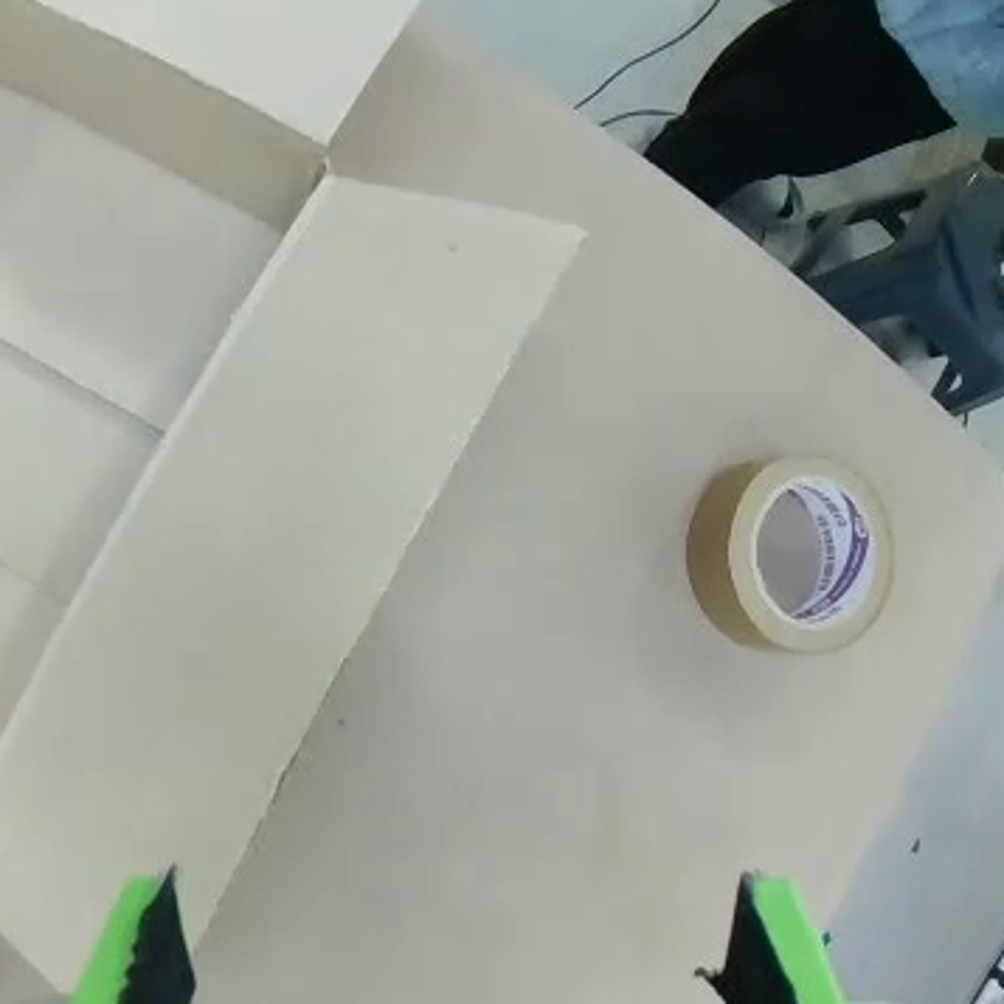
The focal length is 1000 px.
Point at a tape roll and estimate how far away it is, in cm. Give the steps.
Position in the image: (791, 561)
Edge pixels: (790, 459), (790, 651)
Size in the image = 651 − 459 = 192 px
Actual size ≈ 10.3 cm
Distance from the camera = focal length × actual size ÷ size in the image = 1000 × 10.3 ÷ 192 = 53.6 cm
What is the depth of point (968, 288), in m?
1.144
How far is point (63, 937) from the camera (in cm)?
35.1
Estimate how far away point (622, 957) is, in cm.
55.2
